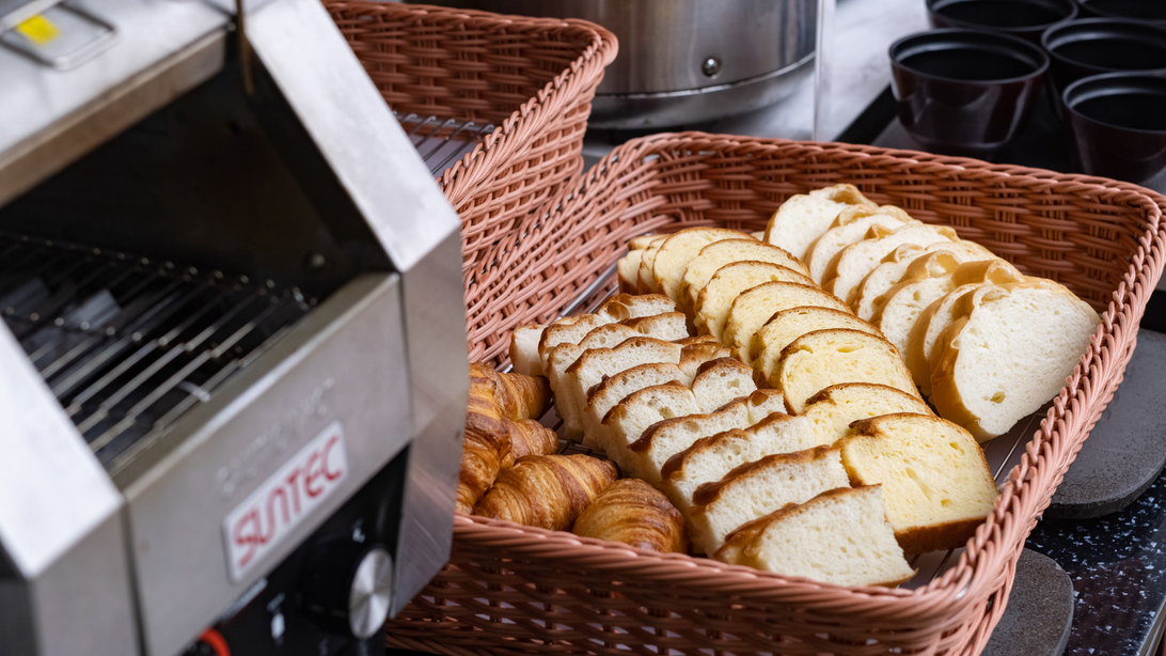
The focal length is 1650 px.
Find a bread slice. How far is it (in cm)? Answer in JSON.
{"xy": [823, 542], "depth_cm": 90.7}
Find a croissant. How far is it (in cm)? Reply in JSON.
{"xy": [547, 489], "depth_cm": 95.0}
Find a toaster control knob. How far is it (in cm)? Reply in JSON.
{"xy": [350, 590], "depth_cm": 69.7}
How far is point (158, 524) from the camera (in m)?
0.612
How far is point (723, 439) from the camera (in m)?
0.972
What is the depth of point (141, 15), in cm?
65.3
